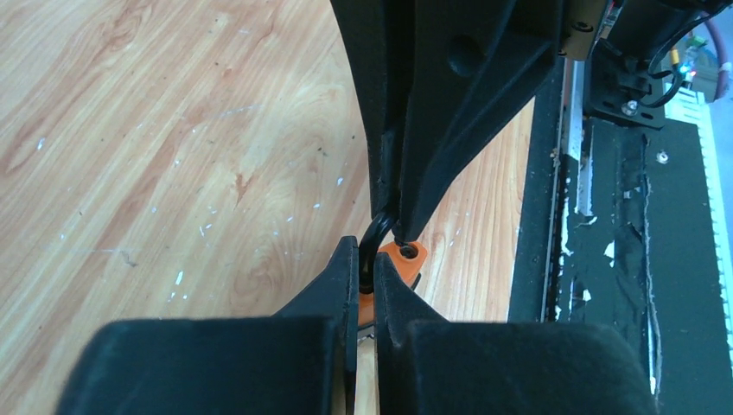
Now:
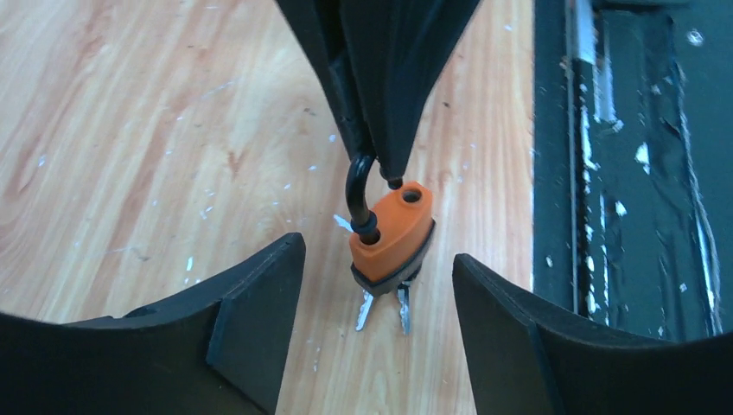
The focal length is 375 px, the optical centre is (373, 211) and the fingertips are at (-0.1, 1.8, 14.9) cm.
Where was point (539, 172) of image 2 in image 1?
[521, 248]
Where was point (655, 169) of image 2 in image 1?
[619, 265]
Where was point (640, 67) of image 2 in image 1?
[616, 172]
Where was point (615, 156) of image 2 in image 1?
[587, 247]
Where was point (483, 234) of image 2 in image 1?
[465, 298]
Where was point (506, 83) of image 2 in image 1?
[504, 163]
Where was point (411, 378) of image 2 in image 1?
out of view
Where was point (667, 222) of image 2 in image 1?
[624, 316]
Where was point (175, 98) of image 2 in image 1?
[192, 110]
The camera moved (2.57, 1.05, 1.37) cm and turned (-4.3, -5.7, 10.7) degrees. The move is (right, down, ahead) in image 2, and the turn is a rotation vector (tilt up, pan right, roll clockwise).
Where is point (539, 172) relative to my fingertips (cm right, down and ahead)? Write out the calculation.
Match in image 1: (521, 248)
Lens distortion: small
Without the rotation = (521, 248) rotated by (4.3, 5.7, -10.7) degrees = (567, 188)
Shift in x = 567 - 539 = 28 px
Pixels from centre = 567 - 373 = 194 px
Depth = (focal length * move right - pixels from centre * move ahead) / shift = (375 * 2.57 - 194 * 1.37) / 28 = (963.75 - 265.78) / 28 = 697.97 / 28 = 24.9 cm
Right of the camera: about 11.2 cm
Down from the camera: about -2.6 cm
From the fingertips = (right, down, depth) - fingertips = (11.2, -2.6, 24.9) - (-0.1, 1.8, 14.9) = (11.3, -4.4, 10.0) cm
Between the fingers? no
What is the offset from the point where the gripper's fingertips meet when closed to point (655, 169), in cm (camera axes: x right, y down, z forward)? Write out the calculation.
Match in image 1: (619, 265)
Lens distortion: small
Without the rotation = (619, 265) rotated by (4.3, 5.7, -10.7) degrees = (679, 186)
Shift in x = 679 - 655 = 24 px
Pixels from centre = 679 - 373 = 306 px
Depth = (focal length * move right - pixels from centre * move ahead) / shift = (375 * 2.57 - 306 * 1.37) / 24 = (963.75 - 419.22) / 24 = 544.53 / 24 = 22.7 cm
Right of the camera: about 17.4 cm
Down from the camera: about -2.6 cm
From the fingertips = (right, down, depth) - fingertips = (17.4, -2.6, 22.7) - (-0.1, 1.8, 14.9) = (17.5, -4.4, 7.8) cm
Between the fingers? no
